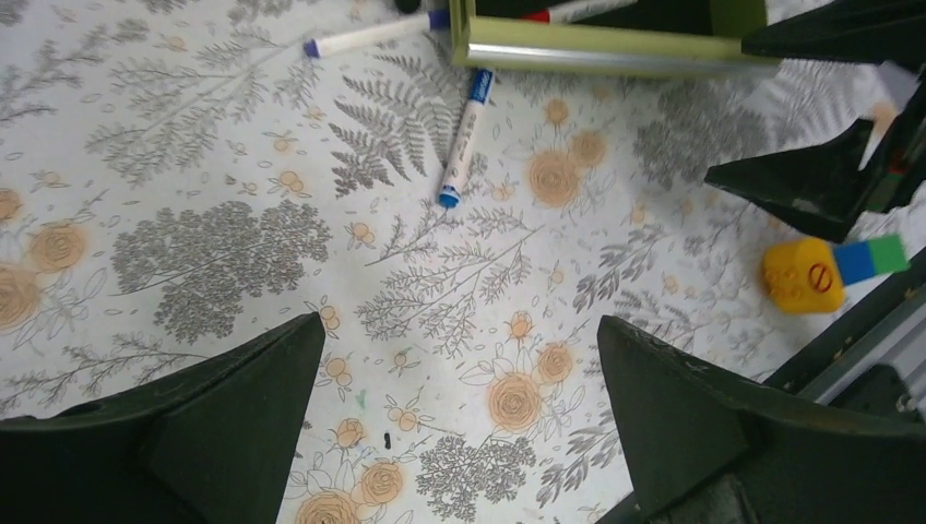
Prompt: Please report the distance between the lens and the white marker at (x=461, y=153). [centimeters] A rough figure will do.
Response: 34 cm

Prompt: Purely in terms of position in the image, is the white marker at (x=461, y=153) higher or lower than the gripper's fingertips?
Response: higher

